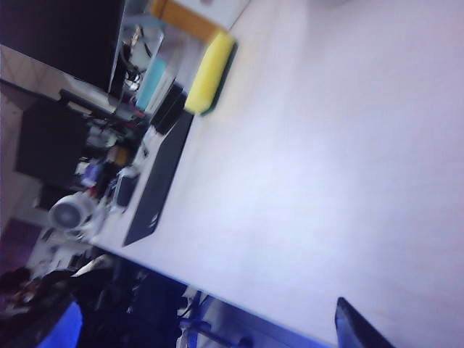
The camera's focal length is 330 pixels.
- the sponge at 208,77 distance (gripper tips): 0.400 meters
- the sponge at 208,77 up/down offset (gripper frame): 0.045 meters down
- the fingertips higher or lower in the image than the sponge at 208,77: lower
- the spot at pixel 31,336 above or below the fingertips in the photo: below
